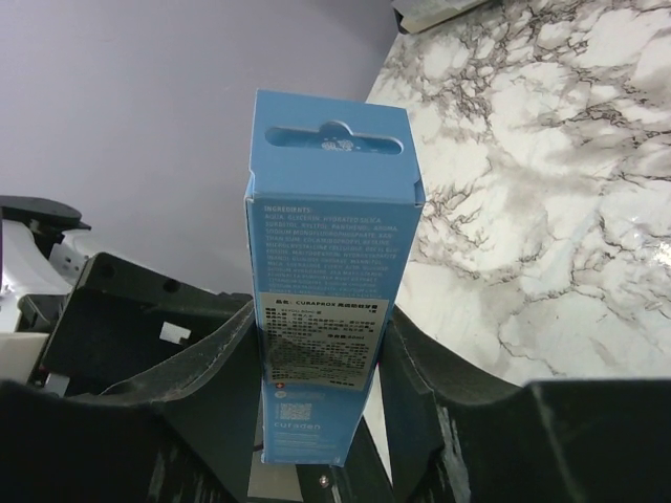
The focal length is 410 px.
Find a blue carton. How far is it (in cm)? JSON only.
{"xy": [333, 198], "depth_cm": 8.2}
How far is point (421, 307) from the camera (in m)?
0.365
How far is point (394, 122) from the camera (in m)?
0.097
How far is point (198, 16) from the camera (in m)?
0.616
